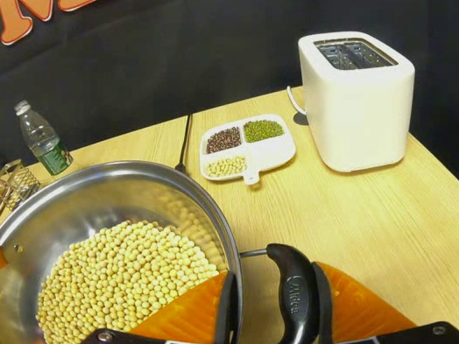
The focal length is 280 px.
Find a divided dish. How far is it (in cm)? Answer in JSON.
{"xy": [245, 146], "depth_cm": 45.5}
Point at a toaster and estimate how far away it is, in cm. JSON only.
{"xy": [356, 97], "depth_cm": 27.6}
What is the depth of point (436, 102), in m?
0.77
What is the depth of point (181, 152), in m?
0.48
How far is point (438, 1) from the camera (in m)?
0.57
